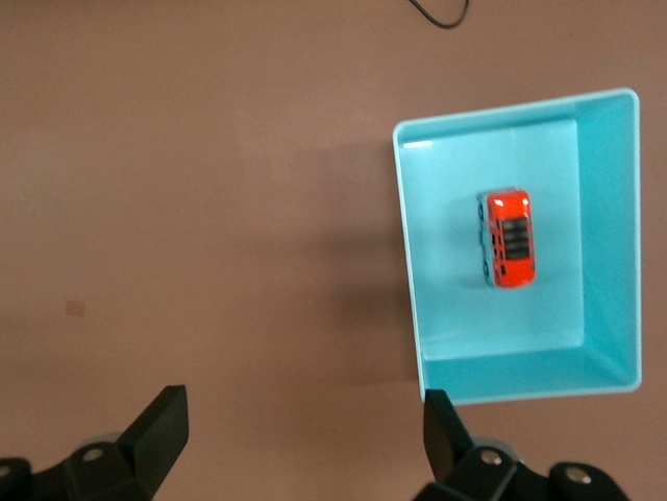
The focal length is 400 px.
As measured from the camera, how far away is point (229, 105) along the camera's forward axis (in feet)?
1.72

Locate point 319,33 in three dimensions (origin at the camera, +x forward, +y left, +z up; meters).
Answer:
(0.499, 0.021, 0.271)

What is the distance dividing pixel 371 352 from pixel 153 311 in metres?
0.32

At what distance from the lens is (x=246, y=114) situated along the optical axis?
523 millimetres

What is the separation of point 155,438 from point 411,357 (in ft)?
1.56

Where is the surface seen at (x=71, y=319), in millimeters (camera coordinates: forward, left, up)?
(597, 395, -101)

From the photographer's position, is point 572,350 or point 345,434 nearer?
point 572,350

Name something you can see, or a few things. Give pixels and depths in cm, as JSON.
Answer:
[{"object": "box", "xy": [616, 239], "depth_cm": 45.2}, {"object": "bus", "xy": [508, 237], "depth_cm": 46.7}]

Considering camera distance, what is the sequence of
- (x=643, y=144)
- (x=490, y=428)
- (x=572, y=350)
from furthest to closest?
1. (x=490, y=428)
2. (x=572, y=350)
3. (x=643, y=144)

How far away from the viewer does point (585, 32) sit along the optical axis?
474mm

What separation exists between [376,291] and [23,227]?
1.693 ft

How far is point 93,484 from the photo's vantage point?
0.10 m

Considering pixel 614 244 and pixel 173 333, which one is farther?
pixel 173 333

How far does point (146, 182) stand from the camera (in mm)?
550

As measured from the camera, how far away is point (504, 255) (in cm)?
47.2

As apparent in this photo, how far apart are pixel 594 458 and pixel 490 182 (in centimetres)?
42.1

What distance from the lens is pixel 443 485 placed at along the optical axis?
3.55 inches

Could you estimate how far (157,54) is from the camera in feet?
1.71
